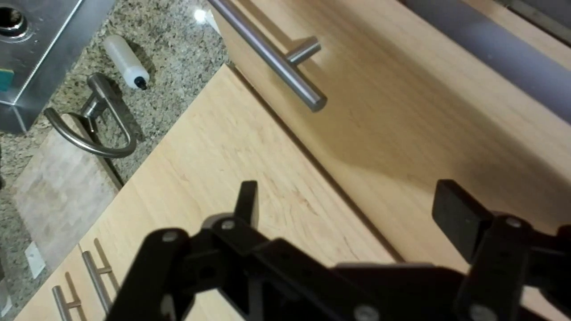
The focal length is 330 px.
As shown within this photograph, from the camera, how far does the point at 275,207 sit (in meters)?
0.408

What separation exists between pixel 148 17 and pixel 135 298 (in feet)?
3.548

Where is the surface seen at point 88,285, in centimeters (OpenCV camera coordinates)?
(-33.1, 20.6, 54.4)

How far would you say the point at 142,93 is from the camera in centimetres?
101.2

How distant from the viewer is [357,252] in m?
0.357

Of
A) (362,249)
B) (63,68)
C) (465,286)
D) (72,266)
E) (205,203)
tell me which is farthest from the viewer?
(63,68)

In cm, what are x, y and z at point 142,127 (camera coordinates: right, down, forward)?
(-44.1, -10.3, 100.0)

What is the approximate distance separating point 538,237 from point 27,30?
1.214 metres

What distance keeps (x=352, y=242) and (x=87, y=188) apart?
0.931 m

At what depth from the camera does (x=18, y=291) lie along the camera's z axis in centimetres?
118.5

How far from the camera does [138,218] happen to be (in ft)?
1.679

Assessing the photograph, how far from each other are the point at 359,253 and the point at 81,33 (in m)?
1.021

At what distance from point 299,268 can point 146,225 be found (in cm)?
47.6

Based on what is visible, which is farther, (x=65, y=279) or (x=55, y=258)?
(x=55, y=258)

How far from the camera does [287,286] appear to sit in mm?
82

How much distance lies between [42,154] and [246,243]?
4.213ft

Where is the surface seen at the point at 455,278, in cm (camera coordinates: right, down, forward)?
(4.7, 3.3, 9.2)

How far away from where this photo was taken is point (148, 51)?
3.329 feet

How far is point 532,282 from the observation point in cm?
11.5

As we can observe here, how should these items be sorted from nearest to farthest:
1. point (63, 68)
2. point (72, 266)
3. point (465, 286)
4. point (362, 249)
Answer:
point (465, 286)
point (362, 249)
point (72, 266)
point (63, 68)

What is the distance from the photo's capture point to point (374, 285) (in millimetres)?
89

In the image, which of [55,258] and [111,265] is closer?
[111,265]

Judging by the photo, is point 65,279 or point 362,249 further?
point 65,279
